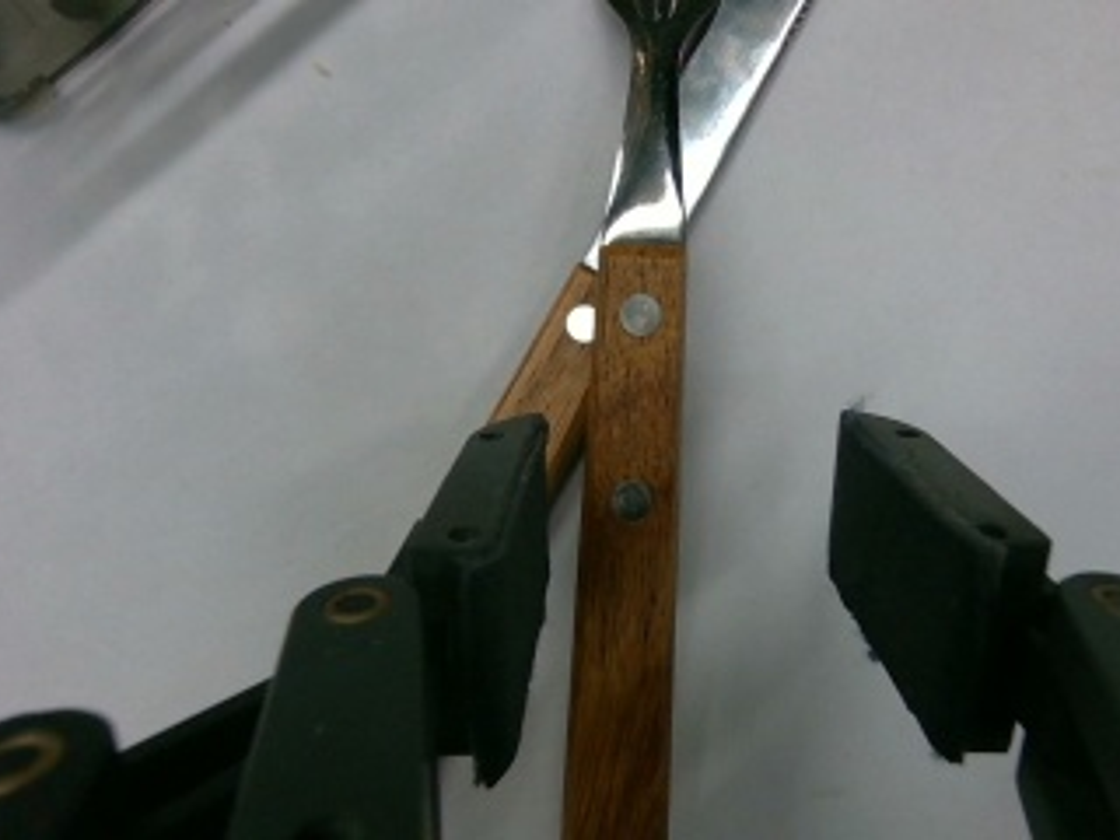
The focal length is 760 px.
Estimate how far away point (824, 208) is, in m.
0.132
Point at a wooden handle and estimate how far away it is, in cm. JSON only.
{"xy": [617, 785], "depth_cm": 9.9}
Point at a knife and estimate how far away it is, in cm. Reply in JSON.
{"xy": [747, 61], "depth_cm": 13.5}
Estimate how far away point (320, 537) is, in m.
0.128
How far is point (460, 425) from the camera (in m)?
0.130
